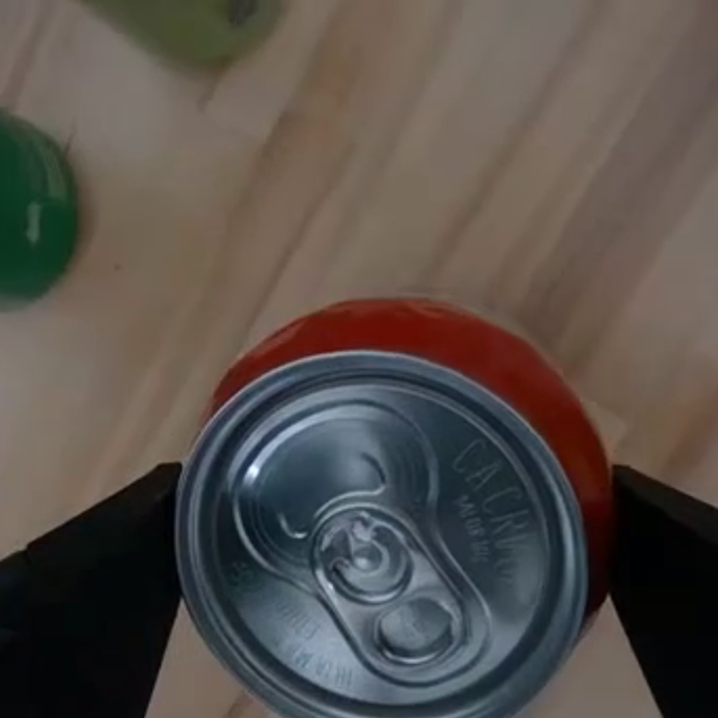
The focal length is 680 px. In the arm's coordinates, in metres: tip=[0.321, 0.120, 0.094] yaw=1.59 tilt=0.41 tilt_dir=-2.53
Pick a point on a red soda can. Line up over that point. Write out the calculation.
Red soda can: at (382, 545)
Spot straight below the gripper: (396, 501)
Offset right in the picture ≈ 0.001 m
Offset up in the picture ≈ -0.001 m
Picture right, in the arm's axes = (cos(yaw), sin(yaw)) = (cos(1.59), sin(1.59)) = (-0.019, 1.000)
Picture up, in the arm's axes = (-sin(yaw), cos(yaw)) = (-1.000, -0.019)
Move = offset right × picture right + offset up × picture up = 0.001 × (-0.019, 1.000) + (-0.001) × (-1.000, -0.019) = (0.001, 0.001) m
Target = tip + move = (0.321, 0.120) + (0.001, 0.001) = (0.322, 0.121) m
Length of the move = √(0.001² + 0.001²) = 0.001 m
Lined up already (within 0.02 m)? 0.001 < 0.02, so yes
